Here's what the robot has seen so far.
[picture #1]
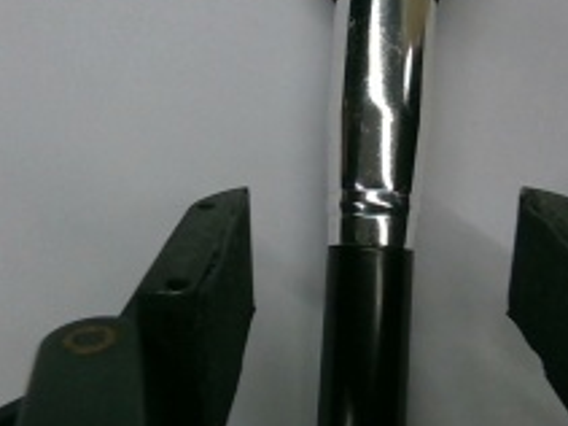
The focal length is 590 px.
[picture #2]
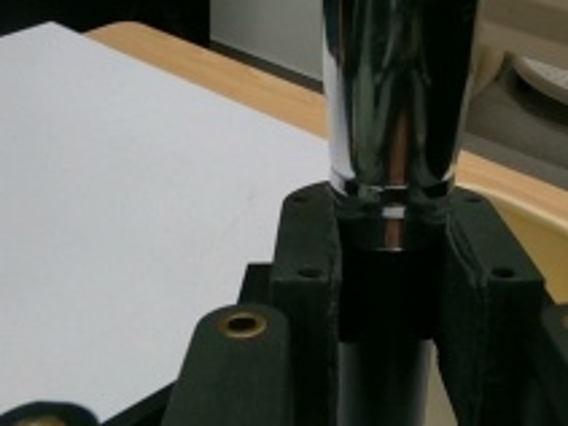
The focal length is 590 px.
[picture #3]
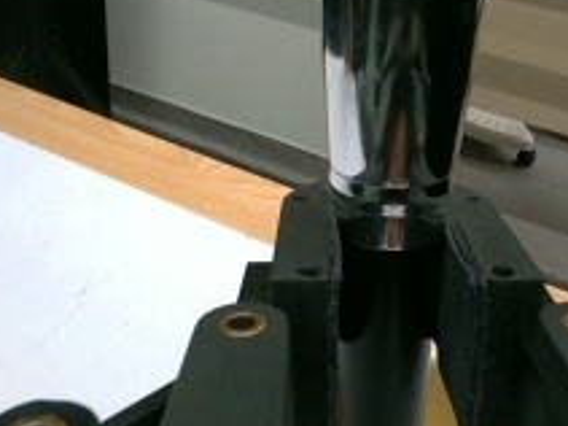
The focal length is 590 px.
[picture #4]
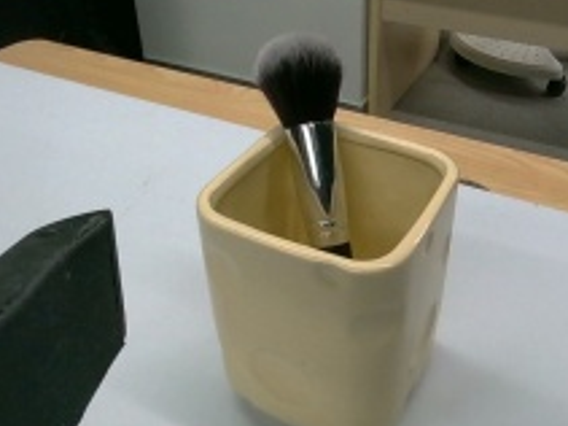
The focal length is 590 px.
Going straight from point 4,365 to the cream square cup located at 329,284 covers 12.5 cm.
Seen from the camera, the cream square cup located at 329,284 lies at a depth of 18.4 cm.
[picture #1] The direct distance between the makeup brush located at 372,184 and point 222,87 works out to 4.2 cm.
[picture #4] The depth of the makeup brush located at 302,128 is 23.2 cm.
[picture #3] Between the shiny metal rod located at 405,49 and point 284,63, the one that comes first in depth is the shiny metal rod located at 405,49.
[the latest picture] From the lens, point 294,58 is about 22.4 cm away.
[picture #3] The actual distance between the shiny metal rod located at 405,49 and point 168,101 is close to 181.7 cm.
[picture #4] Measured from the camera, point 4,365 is 6.7 cm away.
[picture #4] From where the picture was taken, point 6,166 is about 44.4 cm away.
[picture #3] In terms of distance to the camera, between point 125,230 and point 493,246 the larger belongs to point 125,230.
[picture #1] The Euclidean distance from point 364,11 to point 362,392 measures 7.1 cm.
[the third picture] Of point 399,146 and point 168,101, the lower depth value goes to point 399,146.
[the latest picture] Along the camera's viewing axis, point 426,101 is 180.2 cm out.
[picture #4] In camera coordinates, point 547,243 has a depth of 34.0 cm.
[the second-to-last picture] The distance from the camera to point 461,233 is 8.7 cm.
